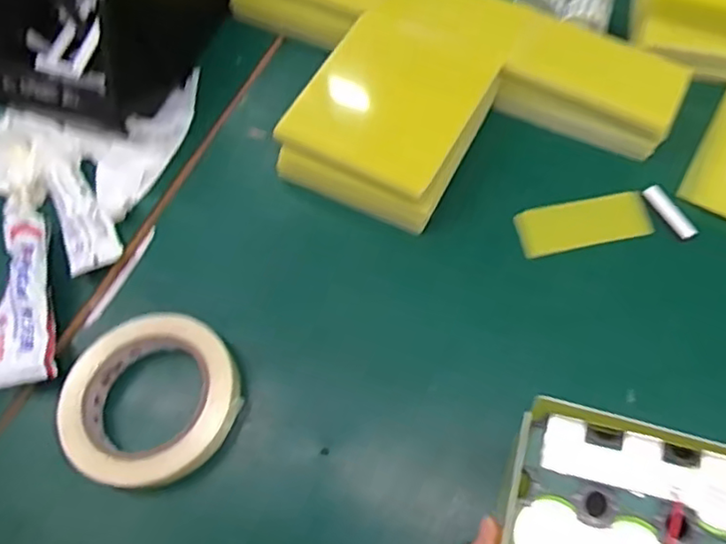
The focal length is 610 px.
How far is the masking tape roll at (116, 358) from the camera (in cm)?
42.6
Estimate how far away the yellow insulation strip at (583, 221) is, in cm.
50.2
